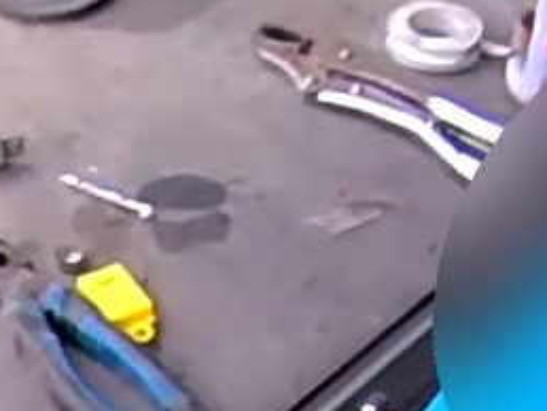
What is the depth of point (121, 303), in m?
0.695
